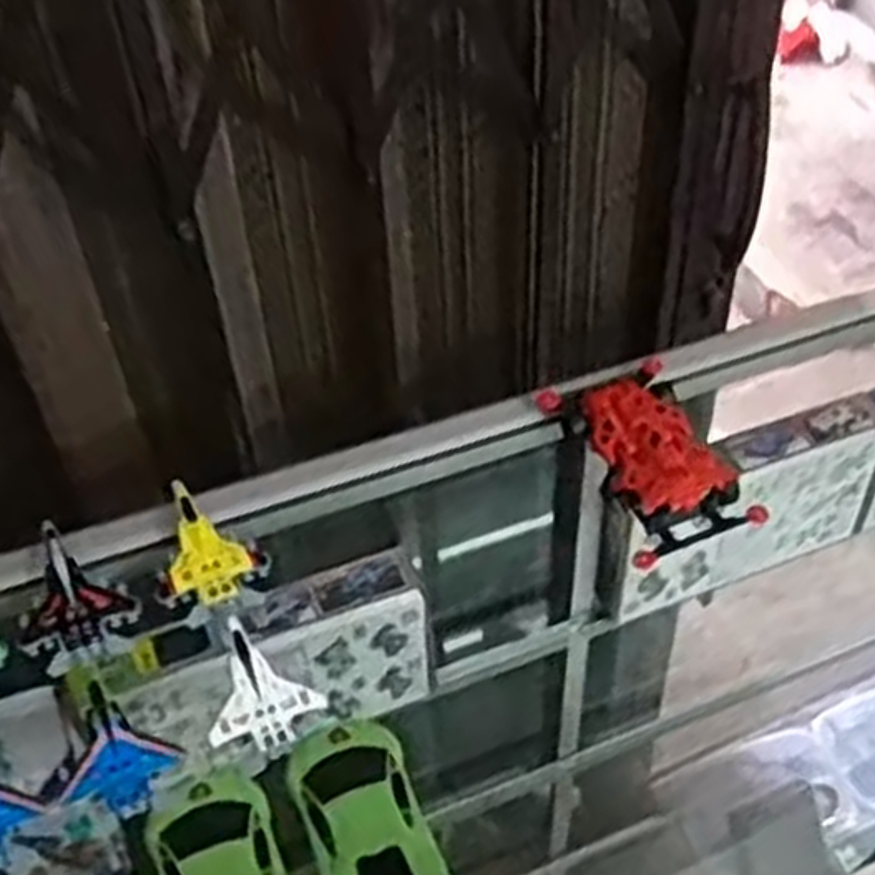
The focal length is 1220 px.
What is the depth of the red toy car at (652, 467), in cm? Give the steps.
Opposite edges: (534, 397), (768, 519)
Actual span ≈ 16.3 cm
Apparent span = √((768 - 534)² + (519 - 397)²) = 264 px
Distance from the camera = focal length · actual span / apparent span = 1220 · 16.3 / 264 = 75.3 cm
